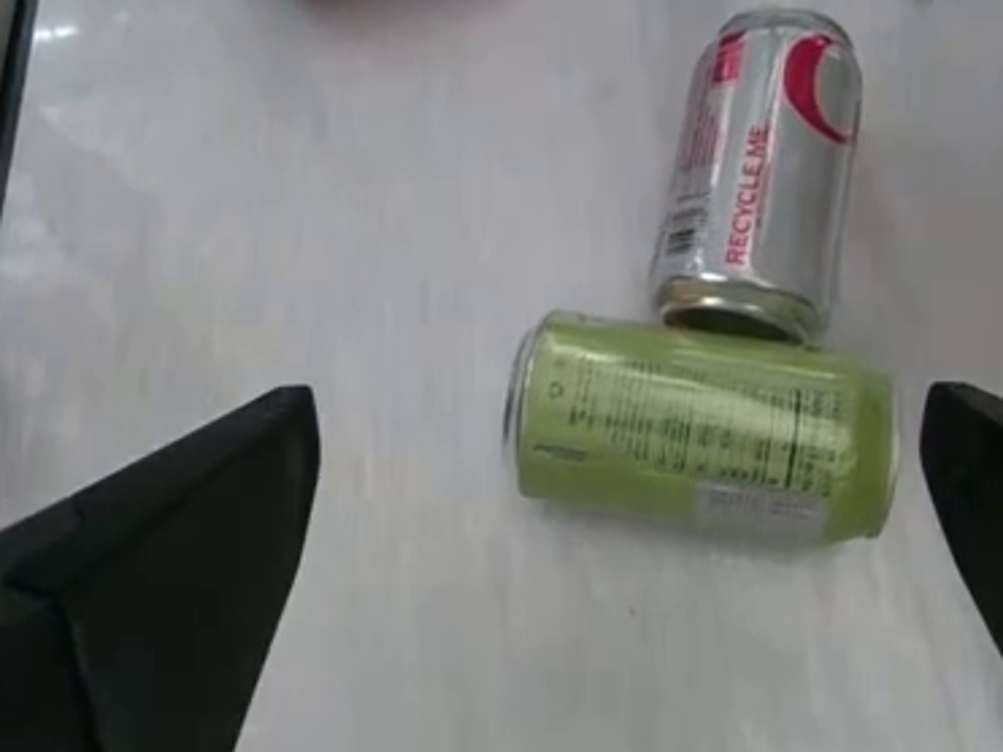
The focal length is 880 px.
On screen, must the green can at (701, 428) move down or up to reach the silver-and-red can at (763, 177)? up
is the silver-and-red can at (763, 177) narrow enough for a gripper opening of 36 mm? no
To be centred horizontally in the shot, must the silver-and-red can at (763, 177) move to the right or to the left? left
